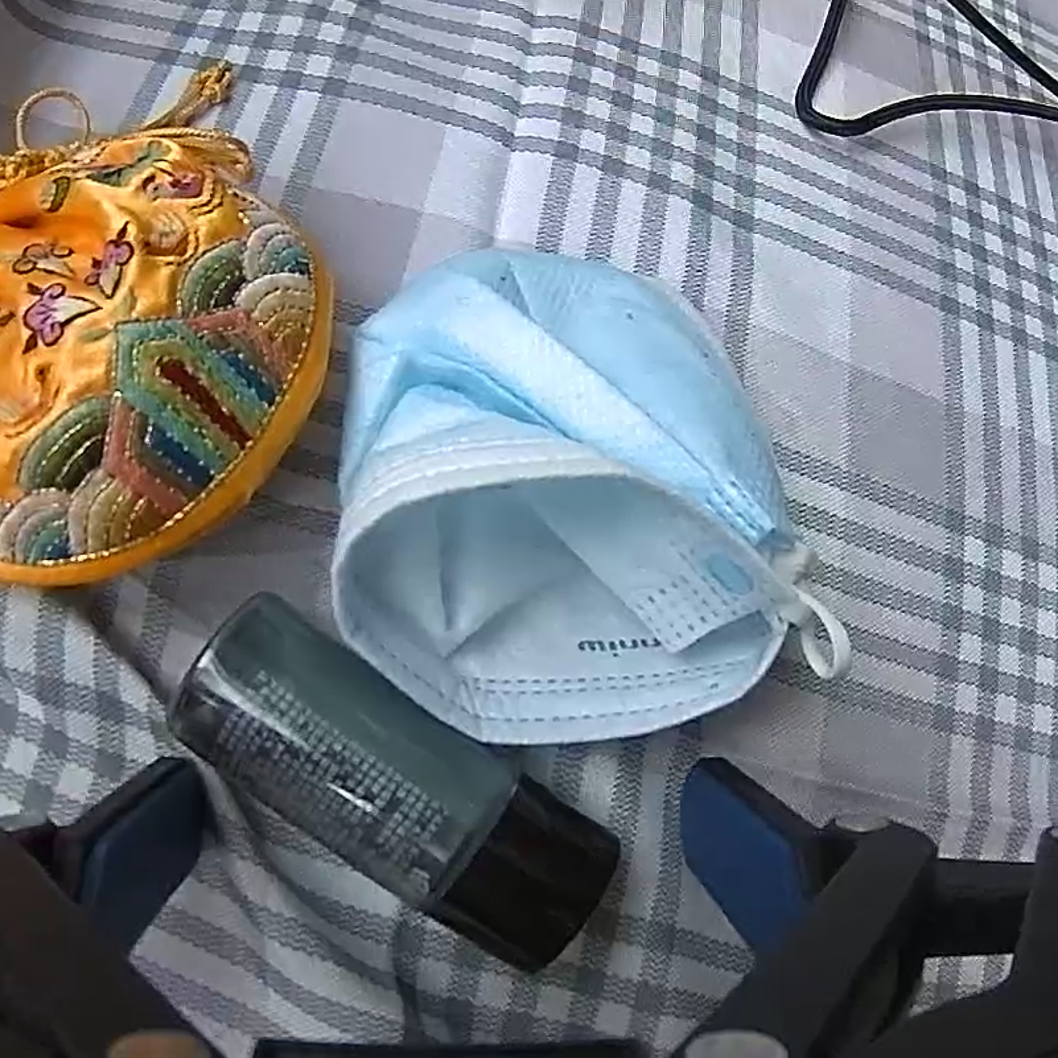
If the blue face mask at pixel (x=560, y=484) tows the embroidered orange pouch at pixel (x=91, y=378) behind it, which way is the pair heading in the image, left or right?
(A) left
(B) right
-> B
In a horizontally flipped copy of this photo, is the embroidered orange pouch at pixel (x=91, y=378) to the left or right of the blue face mask at pixel (x=560, y=484)?
(A) right
(B) left
-> A
